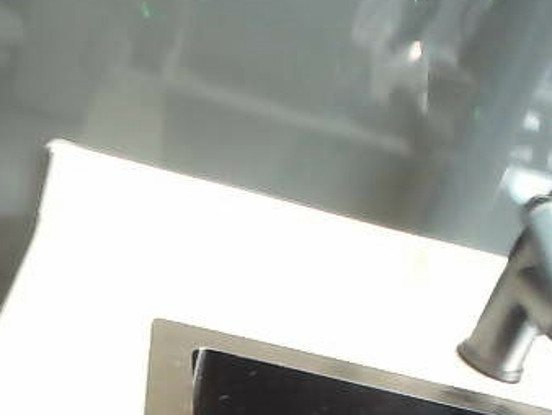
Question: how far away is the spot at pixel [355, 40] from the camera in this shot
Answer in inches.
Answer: It's 21.0 in away.

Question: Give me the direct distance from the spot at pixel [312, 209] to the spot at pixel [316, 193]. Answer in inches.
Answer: About 0.5 in apart.

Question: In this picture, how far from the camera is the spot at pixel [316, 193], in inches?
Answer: Somewhere near 22.3 in.

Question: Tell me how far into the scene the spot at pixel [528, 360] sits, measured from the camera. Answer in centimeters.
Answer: The camera is 56.6 cm from the spot at pixel [528, 360].

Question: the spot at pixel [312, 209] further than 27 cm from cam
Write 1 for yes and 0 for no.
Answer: 1

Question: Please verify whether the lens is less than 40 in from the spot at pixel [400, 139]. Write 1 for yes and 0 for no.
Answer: 1

